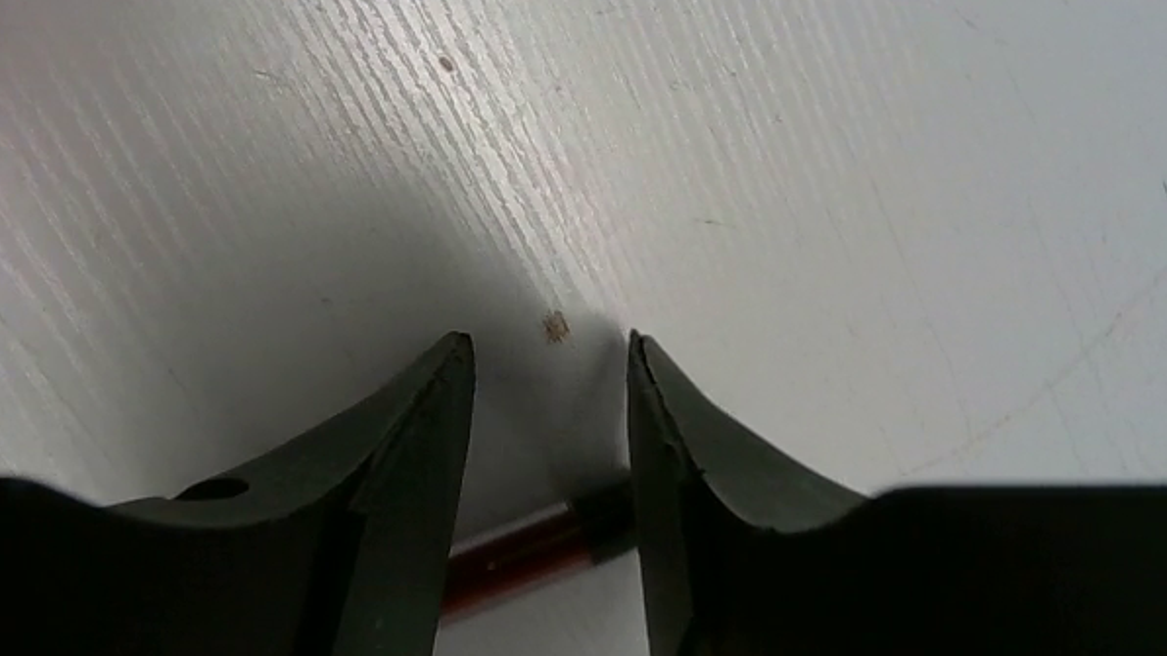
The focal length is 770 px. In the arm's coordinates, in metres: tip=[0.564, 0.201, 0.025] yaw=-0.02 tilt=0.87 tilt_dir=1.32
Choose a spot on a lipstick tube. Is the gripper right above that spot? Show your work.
Lipstick tube: at (537, 541)
Spot straight below the gripper: (542, 349)
Error right in the image ≈ 0.000 m
Error up in the image ≈ -0.040 m
Image right, in the arm's axes = (cos(yaw), sin(yaw)) = (cos(-0.02), sin(-0.02)) = (1.000, -0.020)
Image up, in the arm's axes = (-sin(yaw), cos(yaw)) = (0.020, 1.000)
Move = error right * image right + error up * image up = 0.000 * (1.000, -0.020) + (-0.040) * (0.020, 1.000) = (-0.001, -0.040) m
New position = tip + move = (0.564, 0.201) + (-0.001, -0.040) = (0.563, 0.161) m
Distance to move = sqrt((-0.001)^2 + (-0.040)^2) = 0.040 m
Lined up (within 0.02 m)? 0.040 >= 0.02, so no
